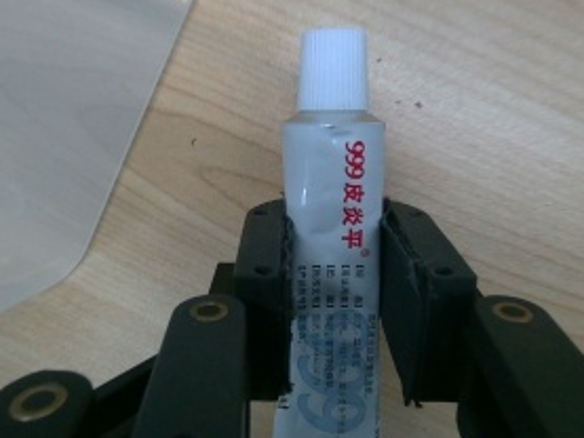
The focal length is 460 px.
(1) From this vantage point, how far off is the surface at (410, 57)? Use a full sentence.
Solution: The surface at (410, 57) has a depth from the camera of 4.8 in.
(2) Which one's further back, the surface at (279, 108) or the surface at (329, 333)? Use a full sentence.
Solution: Of the surface at (279, 108) and the surface at (329, 333), the more distant from the viewpoint is the surface at (279, 108).
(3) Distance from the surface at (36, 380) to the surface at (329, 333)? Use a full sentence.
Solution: A string stretched from the surface at (329, 333) to the surface at (36, 380) would measure 2.1 in.
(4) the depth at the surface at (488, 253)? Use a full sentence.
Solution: From the lens, the surface at (488, 253) is about 5.0 in away.
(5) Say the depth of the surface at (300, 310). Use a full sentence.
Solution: The distance from the camera to the surface at (300, 310) is 3.7 in.
